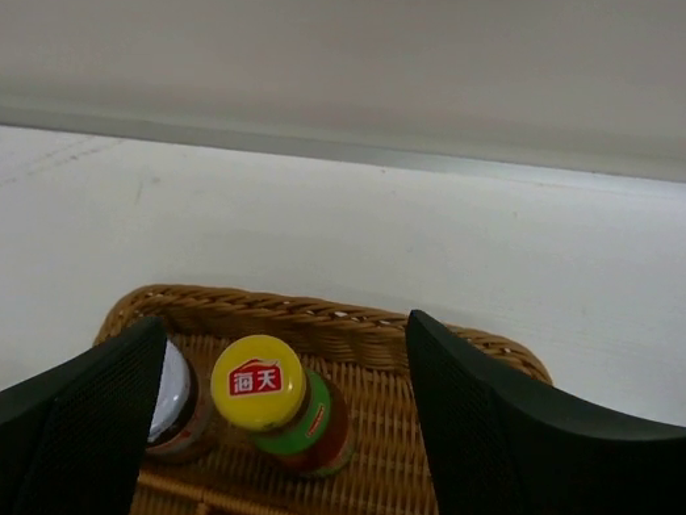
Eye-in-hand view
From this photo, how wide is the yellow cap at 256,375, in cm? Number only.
3.4
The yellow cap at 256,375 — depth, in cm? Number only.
18.3
